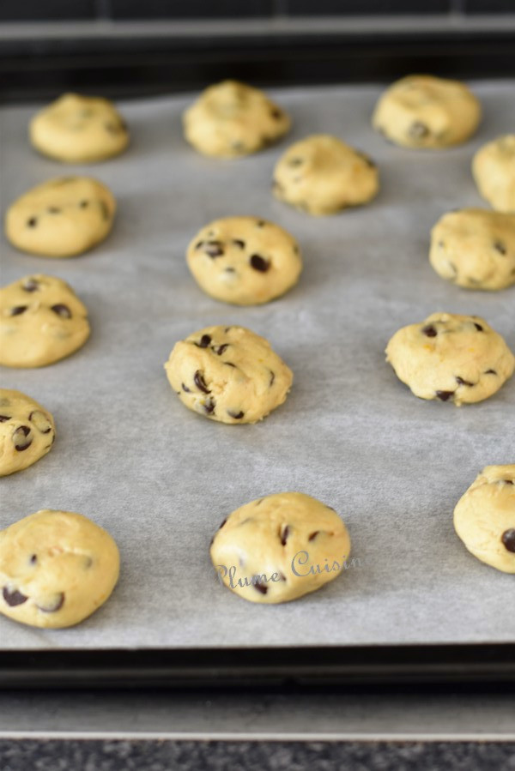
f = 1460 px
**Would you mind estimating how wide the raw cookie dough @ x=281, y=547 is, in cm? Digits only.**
4.6

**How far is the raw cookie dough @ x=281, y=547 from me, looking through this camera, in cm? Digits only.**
49.1

